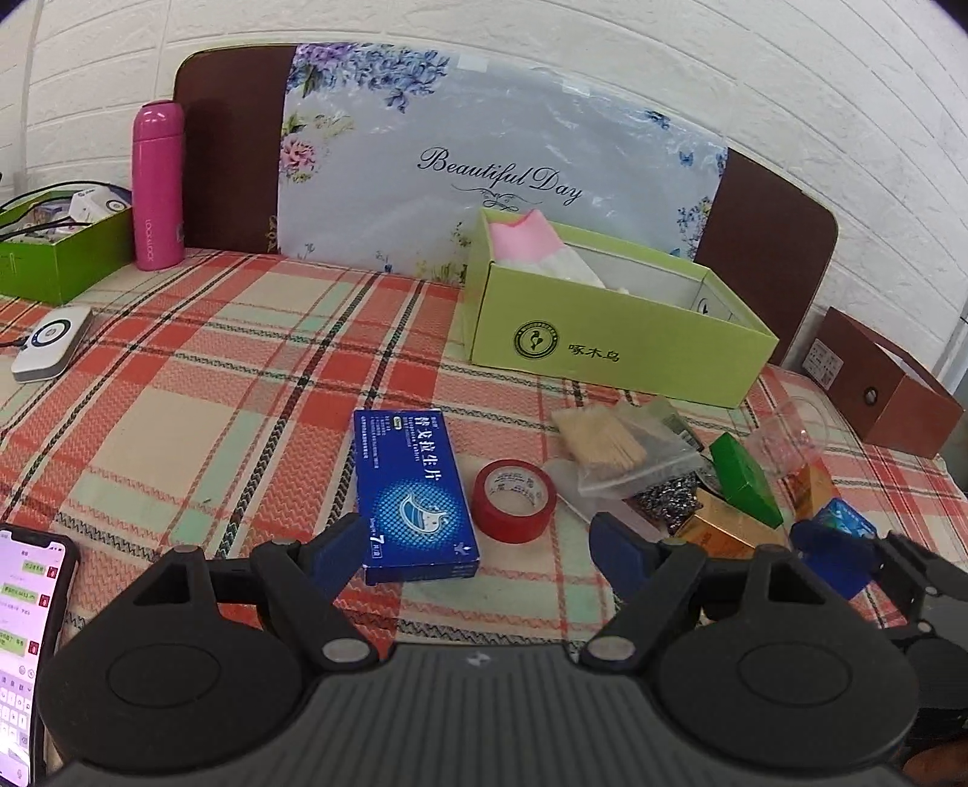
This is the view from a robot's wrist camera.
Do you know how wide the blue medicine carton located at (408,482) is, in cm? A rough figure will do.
Roughly 5cm
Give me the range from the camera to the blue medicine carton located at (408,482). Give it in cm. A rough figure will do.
Roughly 23cm
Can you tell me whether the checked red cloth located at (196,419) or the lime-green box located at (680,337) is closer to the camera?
The checked red cloth
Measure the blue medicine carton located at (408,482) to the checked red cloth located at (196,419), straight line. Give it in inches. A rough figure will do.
Roughly 6in
